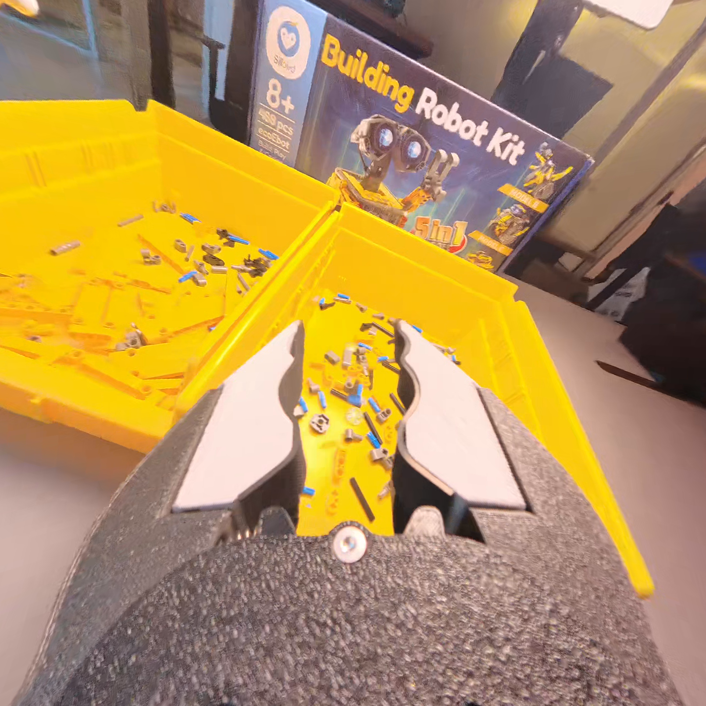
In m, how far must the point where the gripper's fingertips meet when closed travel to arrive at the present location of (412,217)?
0.221

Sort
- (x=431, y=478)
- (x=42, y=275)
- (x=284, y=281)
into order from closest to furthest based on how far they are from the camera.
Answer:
(x=431, y=478) → (x=284, y=281) → (x=42, y=275)

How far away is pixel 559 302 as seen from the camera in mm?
489

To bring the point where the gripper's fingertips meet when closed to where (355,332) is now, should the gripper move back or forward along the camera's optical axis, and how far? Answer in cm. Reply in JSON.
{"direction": "forward", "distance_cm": 17.8}

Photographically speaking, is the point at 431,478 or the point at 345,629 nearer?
the point at 345,629

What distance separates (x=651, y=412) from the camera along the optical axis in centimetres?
34.3

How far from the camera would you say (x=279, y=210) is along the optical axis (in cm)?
34.3

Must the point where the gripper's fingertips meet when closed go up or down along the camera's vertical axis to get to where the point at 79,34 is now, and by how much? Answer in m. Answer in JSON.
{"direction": "up", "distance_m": 3.200}

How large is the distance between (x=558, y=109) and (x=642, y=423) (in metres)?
1.461

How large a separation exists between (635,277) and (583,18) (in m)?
2.112

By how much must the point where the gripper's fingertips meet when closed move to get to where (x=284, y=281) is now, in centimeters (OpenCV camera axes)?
(-4.3, -3.0, 3.2)

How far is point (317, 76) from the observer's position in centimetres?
27.4

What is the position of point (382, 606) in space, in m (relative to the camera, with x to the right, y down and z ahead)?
(0.004, 0.038, 0.044)

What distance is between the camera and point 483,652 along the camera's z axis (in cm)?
4.0

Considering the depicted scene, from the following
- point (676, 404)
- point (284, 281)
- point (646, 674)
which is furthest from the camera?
point (676, 404)

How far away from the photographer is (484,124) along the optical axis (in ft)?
0.846

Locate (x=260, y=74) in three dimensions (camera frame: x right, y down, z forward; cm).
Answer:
(-9.0, -27.1, 28.8)

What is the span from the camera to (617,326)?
0.504 metres

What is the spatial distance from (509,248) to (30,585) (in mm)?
414

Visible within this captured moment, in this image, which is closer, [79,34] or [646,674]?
[646,674]

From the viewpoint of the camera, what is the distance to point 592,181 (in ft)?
10.589

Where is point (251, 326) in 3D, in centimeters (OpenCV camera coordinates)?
(-5.2, -1.4, 15.2)

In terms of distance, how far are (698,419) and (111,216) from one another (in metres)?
0.722

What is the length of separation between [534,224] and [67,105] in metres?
0.409

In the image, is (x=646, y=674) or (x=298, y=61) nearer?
(x=646, y=674)

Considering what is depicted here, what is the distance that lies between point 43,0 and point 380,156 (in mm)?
5580

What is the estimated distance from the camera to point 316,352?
29.0 centimetres
